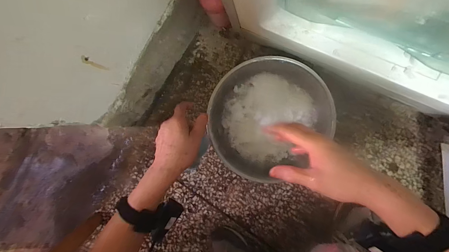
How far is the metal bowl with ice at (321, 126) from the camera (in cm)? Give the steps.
Edge pixels: (207, 119), (336, 119)
Real size ≈ 30.9 cm
Size in the image = 336 − 207 = 129 px
Focal length ≈ 250 px
Distance = focal length × real size / size in the image = 250 × 30.9 / 129 = 59.9 cm
